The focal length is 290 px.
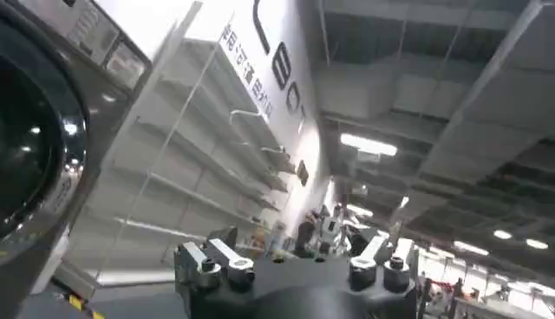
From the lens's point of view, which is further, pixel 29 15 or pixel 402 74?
pixel 402 74

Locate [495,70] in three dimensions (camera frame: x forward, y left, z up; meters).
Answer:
(3.088, -2.338, 1.028)

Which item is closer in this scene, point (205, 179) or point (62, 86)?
point (62, 86)

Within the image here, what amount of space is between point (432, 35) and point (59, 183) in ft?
15.287

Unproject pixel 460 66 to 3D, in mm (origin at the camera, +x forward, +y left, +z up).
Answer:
(4236, -2673, 1472)

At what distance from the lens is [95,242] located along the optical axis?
1780mm

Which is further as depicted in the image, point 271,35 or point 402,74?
point 402,74

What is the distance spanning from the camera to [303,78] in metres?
4.832

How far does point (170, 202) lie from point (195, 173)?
13.87 inches

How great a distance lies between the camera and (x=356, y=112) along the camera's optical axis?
5.825 meters

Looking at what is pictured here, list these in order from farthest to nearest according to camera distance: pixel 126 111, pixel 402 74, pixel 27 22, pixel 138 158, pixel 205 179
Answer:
pixel 402 74
pixel 205 179
pixel 138 158
pixel 126 111
pixel 27 22

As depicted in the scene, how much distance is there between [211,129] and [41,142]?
1.944m

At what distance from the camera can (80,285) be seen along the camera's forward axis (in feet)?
4.902

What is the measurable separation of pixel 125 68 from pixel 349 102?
5.251 meters

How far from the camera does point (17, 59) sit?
56.1 cm

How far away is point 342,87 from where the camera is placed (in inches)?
205.70

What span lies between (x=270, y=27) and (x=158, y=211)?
2.356 meters

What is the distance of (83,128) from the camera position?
70.3 centimetres

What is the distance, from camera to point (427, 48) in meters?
4.274

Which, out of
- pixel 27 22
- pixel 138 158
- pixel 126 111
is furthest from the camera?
pixel 138 158

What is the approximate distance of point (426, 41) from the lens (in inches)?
162.86

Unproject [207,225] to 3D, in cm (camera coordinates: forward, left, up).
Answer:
(309.0, 78.7, -65.2)

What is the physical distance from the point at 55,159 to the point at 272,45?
10.367 ft
